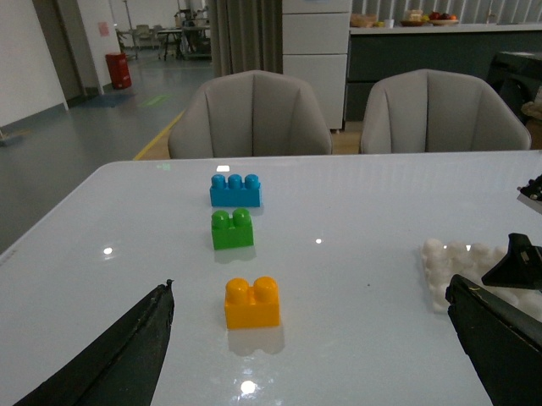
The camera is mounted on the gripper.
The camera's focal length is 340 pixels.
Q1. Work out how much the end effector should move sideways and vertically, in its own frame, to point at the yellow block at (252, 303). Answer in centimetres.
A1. Left 3.0 centimetres, down 21.7 centimetres.

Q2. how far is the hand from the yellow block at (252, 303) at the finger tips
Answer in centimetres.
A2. 29.8 centimetres.

